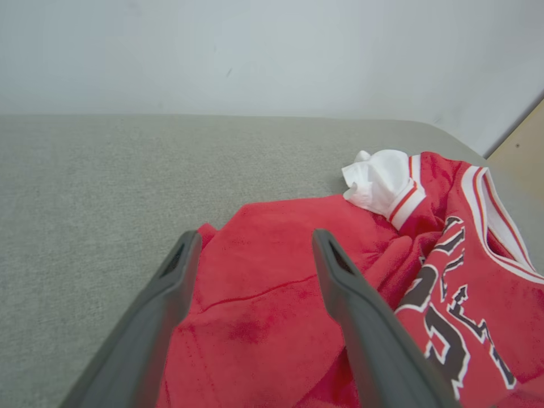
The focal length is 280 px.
measured depth of the surface at (348,134) (m): 0.43
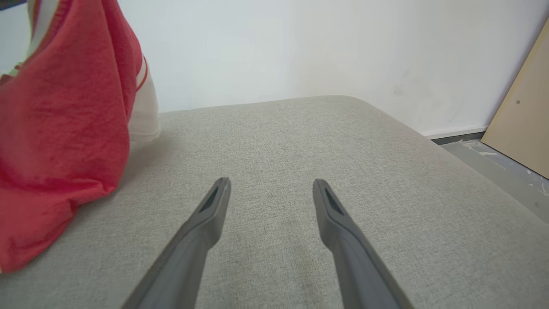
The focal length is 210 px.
measured depth of the surface at (487,127) (m): 0.86
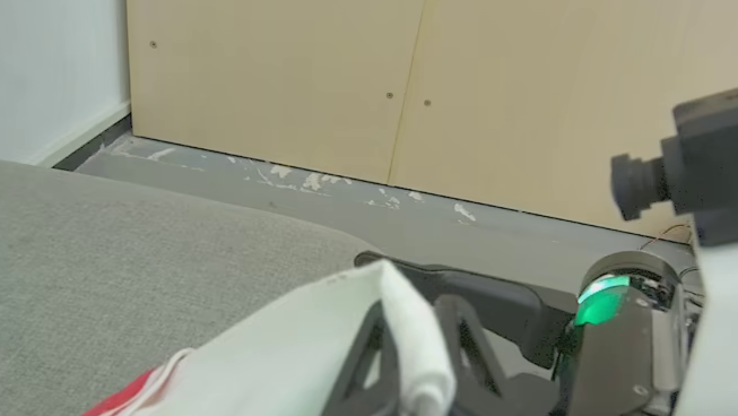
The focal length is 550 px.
measured depth of the surface at (3,300) (m): 0.29
